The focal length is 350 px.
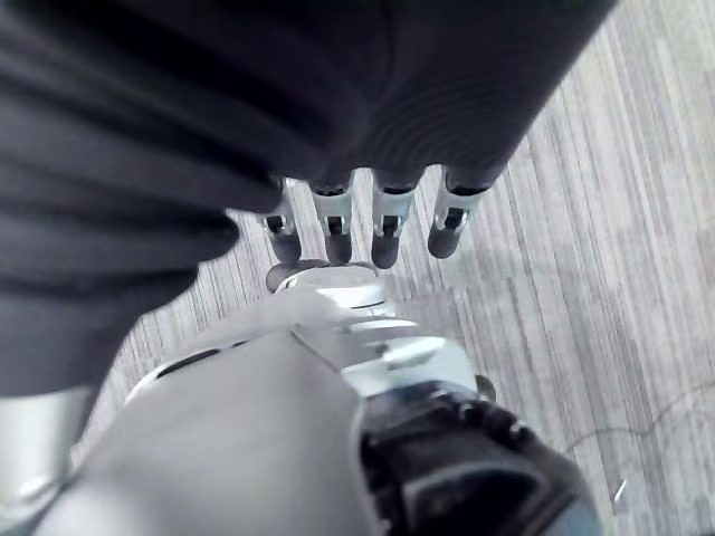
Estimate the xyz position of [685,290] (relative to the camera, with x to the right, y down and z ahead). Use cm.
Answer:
(54.7, 0.9, 55.4)

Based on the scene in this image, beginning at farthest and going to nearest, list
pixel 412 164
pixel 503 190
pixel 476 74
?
pixel 503 190, pixel 412 164, pixel 476 74

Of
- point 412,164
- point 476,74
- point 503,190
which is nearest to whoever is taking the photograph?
point 476,74

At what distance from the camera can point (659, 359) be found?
565 mm

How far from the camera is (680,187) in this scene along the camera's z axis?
54.4 centimetres

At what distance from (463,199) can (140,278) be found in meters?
0.099

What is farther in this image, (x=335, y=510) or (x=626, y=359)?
(x=626, y=359)

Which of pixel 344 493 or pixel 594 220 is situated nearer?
pixel 344 493

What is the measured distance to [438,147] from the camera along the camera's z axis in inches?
3.23

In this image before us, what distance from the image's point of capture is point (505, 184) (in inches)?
21.49

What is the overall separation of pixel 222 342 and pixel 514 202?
544 millimetres

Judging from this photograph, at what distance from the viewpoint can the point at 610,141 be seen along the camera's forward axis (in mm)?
547

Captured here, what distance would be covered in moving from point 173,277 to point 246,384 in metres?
0.036

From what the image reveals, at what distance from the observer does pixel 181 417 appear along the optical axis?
0.089 meters

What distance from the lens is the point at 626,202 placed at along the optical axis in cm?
54.9

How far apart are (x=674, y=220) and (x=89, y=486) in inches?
29.84

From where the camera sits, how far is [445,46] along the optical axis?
0.191 feet

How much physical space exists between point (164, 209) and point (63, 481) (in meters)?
0.067

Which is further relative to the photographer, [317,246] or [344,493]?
[317,246]

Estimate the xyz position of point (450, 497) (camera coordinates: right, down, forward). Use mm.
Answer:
(20, 38, 64)

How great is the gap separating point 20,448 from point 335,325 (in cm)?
9.0

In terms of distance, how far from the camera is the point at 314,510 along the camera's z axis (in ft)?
0.218

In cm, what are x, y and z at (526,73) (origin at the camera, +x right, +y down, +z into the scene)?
(3.4, -3.9, 6.5)
